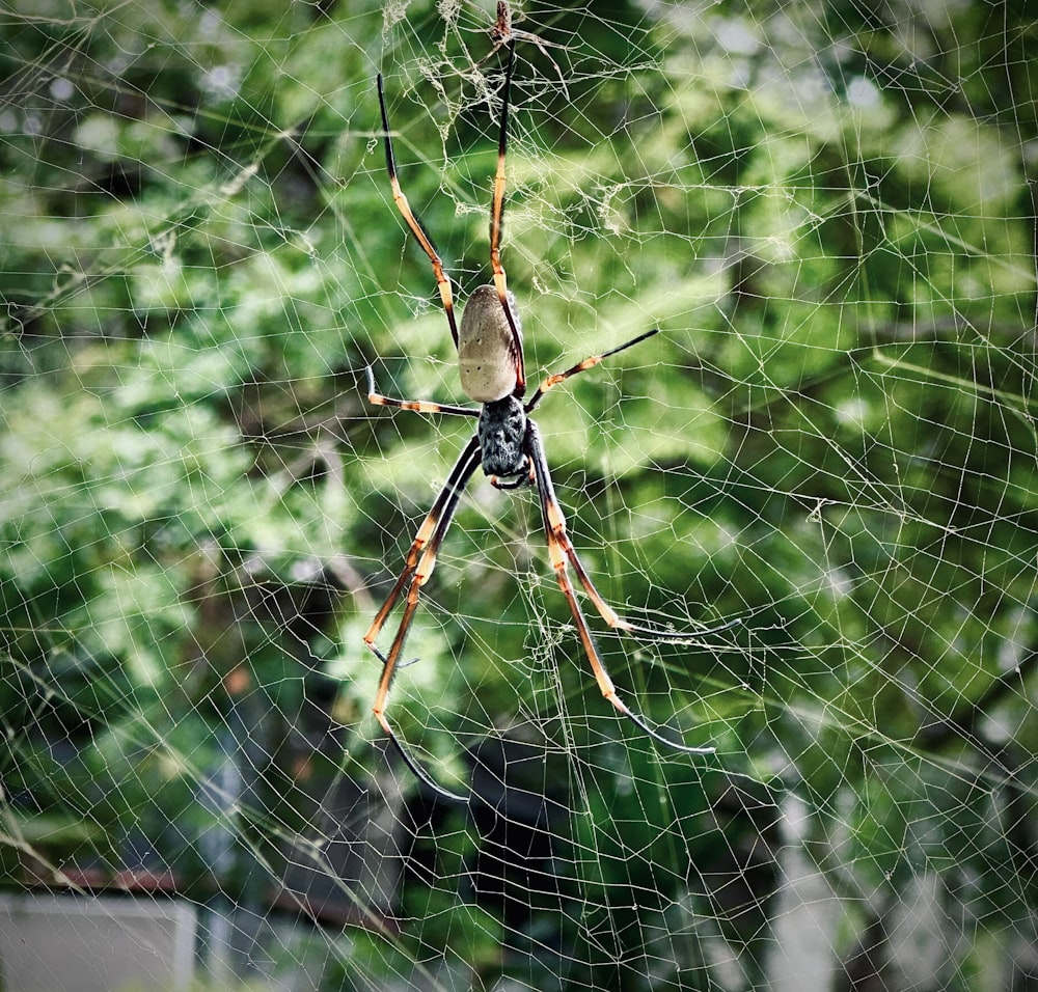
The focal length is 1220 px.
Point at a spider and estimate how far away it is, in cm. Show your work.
Location: (494, 450)
Opposite edges: (463, 798), (510, 46)
Size in pixels = sqrt((510 - 463)**2 + (798 - 46)**2) = 753 px
True size ~ 12.1 cm
Distance from the camera = focal length * true size / size in pixels = 1220 * 12.1 / 753 = 19.6 cm
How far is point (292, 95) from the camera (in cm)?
28.9
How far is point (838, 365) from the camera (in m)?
0.269
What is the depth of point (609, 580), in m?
0.268
